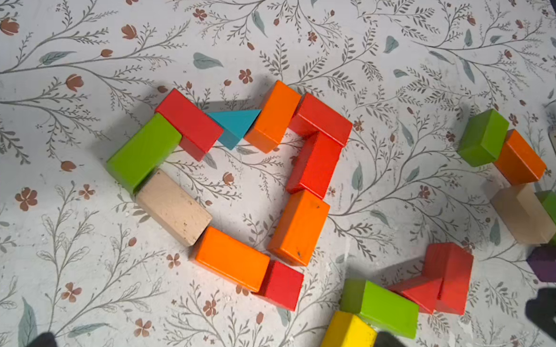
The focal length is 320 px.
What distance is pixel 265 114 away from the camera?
308mm

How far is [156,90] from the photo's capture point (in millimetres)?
293

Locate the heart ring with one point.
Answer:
(297, 228)

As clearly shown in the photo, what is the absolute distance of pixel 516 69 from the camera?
0.558 m

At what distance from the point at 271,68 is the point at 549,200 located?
0.367m

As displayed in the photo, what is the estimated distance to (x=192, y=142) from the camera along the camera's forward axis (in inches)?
10.62

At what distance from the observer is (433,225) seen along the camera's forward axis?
40.9cm

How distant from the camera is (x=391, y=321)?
0.316 meters

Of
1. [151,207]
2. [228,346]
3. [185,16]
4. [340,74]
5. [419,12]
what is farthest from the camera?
[419,12]

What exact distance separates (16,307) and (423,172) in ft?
1.412

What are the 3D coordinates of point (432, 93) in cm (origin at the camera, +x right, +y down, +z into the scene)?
(19.2, -9.8, 46.5)

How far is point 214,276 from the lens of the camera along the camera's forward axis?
10.99 inches

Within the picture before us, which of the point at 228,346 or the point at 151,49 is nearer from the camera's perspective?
the point at 228,346

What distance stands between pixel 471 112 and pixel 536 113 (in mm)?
129

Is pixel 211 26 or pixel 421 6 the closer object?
pixel 211 26

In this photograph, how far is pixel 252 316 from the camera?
28.7 cm

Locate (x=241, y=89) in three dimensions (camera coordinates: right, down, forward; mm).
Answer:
(-42, -84, 336)

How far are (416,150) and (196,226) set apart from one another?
293mm
